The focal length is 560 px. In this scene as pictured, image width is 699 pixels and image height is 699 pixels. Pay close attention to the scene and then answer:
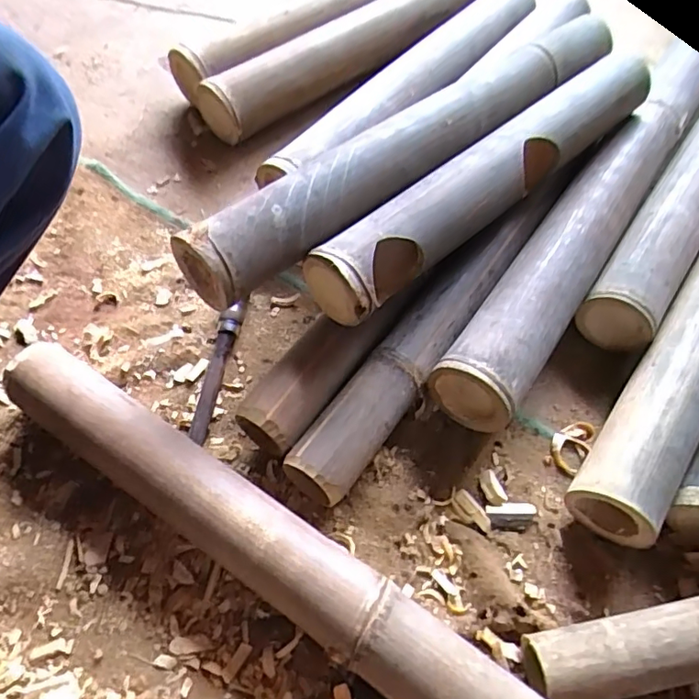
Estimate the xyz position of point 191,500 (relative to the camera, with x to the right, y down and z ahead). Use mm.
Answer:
(-120, 114, 421)

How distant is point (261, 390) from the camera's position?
1.562 feet

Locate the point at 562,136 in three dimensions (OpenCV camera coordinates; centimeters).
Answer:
(22.4, -22.4, 58.4)

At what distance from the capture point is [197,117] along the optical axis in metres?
0.719

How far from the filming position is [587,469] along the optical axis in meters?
0.478

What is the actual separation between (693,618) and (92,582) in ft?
1.500

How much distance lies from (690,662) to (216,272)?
0.443 metres

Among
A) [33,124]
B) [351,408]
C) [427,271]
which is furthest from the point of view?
[427,271]

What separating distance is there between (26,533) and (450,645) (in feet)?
1.148

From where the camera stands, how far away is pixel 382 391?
1.586 feet

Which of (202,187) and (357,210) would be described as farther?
(202,187)

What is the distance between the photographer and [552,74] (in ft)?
2.042

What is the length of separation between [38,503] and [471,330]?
406 mm

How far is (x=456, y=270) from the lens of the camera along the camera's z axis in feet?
1.802

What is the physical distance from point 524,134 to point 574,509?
1.188 feet

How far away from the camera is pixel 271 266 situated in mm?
463

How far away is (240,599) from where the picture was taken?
447mm

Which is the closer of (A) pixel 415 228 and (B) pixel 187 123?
(A) pixel 415 228

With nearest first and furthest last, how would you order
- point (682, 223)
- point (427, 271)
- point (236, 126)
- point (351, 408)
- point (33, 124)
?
point (33, 124), point (351, 408), point (427, 271), point (682, 223), point (236, 126)

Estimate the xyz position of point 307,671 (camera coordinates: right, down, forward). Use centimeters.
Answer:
(-3.2, 24.4, 42.2)

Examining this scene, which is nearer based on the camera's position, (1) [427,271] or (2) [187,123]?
(1) [427,271]

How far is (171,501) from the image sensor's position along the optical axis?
1.399ft

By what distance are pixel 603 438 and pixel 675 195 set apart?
0.302m
